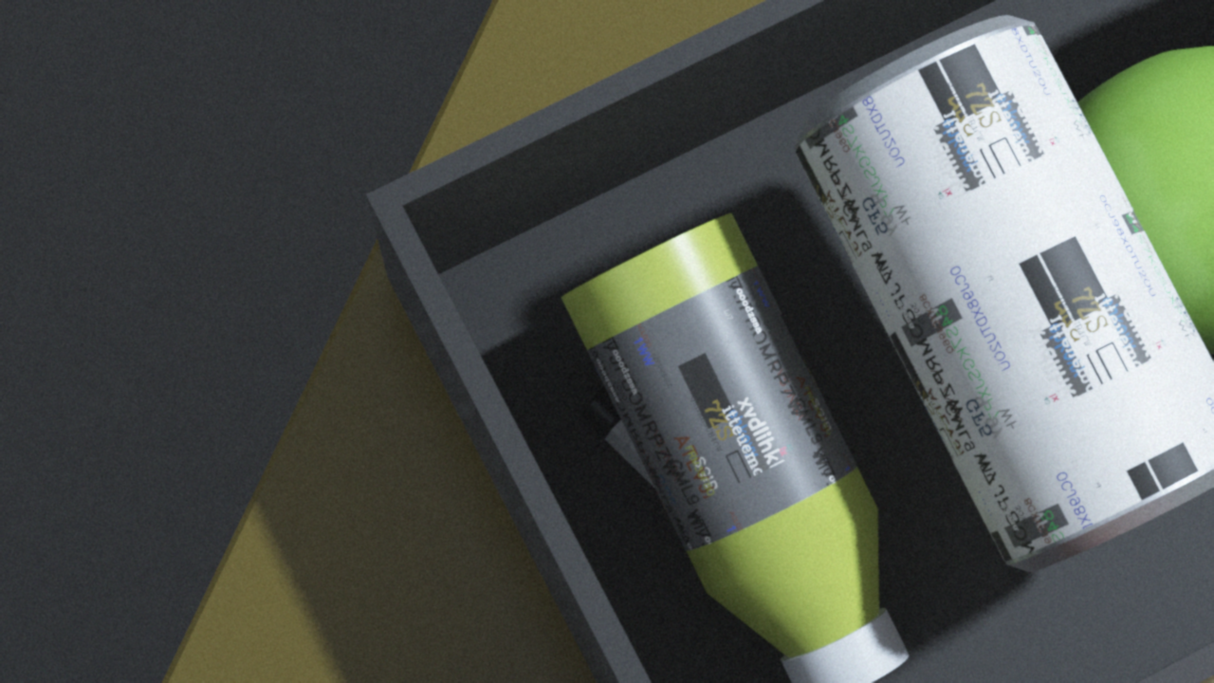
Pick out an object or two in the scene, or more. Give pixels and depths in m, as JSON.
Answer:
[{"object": "can", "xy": [1017, 289], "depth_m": 0.590}]

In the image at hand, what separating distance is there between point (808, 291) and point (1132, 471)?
14.4cm

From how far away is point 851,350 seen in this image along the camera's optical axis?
2.304 ft

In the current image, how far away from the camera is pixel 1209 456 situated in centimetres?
58.9

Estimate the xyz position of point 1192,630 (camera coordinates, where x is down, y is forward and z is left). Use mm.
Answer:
(77, 684, -157)

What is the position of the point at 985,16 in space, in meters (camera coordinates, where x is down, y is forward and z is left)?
(-0.092, 0.727, -0.108)

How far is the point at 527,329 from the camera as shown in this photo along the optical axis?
27.66 inches

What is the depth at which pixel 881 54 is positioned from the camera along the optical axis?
722mm

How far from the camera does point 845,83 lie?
72.2 centimetres

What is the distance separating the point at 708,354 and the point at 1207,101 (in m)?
0.14

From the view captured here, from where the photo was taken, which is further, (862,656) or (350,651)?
(350,651)

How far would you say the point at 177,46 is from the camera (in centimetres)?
146.5

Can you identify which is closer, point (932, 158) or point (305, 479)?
point (932, 158)

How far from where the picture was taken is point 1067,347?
0.59m

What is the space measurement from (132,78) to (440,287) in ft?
2.86

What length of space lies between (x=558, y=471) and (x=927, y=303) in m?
0.14

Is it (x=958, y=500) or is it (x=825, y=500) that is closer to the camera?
(x=825, y=500)

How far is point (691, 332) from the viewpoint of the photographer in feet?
2.07
